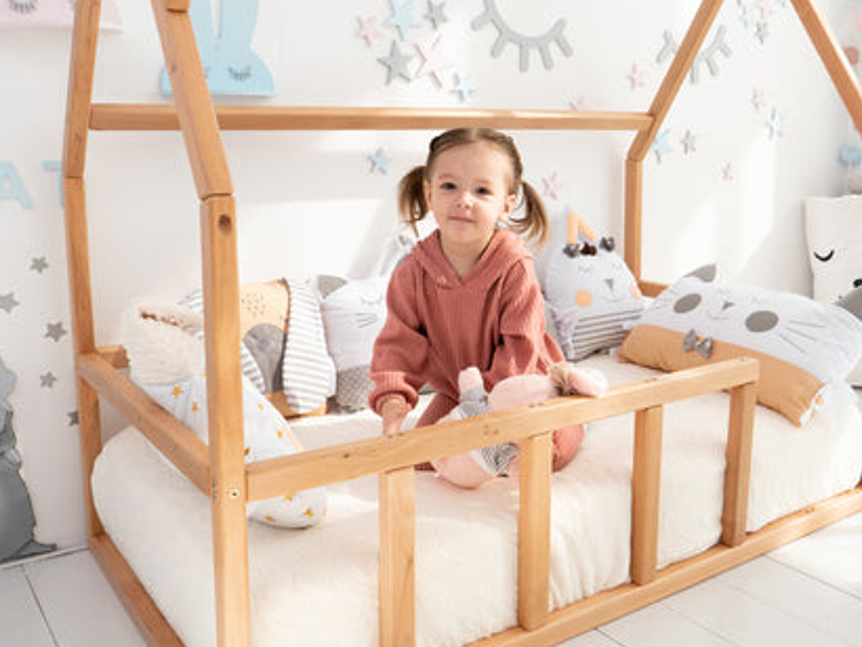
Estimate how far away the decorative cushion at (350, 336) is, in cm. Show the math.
Endpoints: (355, 280), (348, 412)
True size: about 26.5 cm
Apparent size = sqrt((355 - 348)^2 + (412 - 280)^2) = 132 px
Focal length: about 910 px
Depth = focal length * true size / apparent size = 910 * 26.5 / 132 = 182.7 cm
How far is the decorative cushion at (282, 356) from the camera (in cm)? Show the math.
Endpoints: (280, 279), (299, 417)
True size: about 26.7 cm
Apparent size = sqrt((299 - 280)^2 + (417 - 279)^2) = 139 px
Depth = focal length * true size / apparent size = 910 * 26.7 / 139 = 174.8 cm
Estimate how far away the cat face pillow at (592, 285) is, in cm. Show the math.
Endpoints: (560, 217), (625, 336)
True size: about 32.4 cm
Apparent size = sqrt((625 - 560)^2 + (336 - 217)^2) = 136 px
Depth = focal length * true size / apparent size = 910 * 32.4 / 136 = 216.8 cm
